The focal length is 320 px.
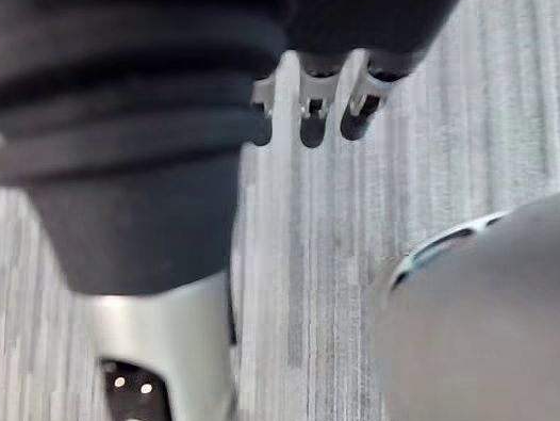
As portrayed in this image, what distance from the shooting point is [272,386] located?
0.63 meters

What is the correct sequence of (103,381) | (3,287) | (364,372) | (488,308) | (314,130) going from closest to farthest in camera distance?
(103,381)
(488,308)
(314,130)
(364,372)
(3,287)

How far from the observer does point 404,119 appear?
24.25 inches

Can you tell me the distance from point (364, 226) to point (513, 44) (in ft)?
1.30

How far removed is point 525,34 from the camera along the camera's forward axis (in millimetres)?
564

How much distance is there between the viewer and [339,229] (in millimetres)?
628

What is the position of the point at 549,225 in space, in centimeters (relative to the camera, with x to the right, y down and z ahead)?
(7.8, 0.4, 9.6)

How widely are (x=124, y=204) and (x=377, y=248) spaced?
59.3 cm

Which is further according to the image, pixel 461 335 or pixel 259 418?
pixel 259 418

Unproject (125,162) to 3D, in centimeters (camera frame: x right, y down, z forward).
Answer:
(-2.2, -0.7, 4.4)

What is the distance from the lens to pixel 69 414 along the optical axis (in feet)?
2.53

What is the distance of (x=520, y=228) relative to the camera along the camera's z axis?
10.6 centimetres

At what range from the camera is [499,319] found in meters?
0.09

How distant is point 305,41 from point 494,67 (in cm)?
66.1

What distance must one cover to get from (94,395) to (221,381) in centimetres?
92.4

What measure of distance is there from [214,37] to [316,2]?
0.02m

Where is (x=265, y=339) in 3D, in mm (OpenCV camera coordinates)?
(-30, 263, 647)

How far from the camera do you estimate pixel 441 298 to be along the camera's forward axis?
0.11 metres

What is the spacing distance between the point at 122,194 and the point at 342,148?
631mm

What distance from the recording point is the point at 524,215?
117 millimetres

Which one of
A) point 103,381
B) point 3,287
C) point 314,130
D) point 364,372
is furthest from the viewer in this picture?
point 3,287

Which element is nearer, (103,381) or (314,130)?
(103,381)

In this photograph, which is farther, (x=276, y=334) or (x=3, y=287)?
(x=3, y=287)
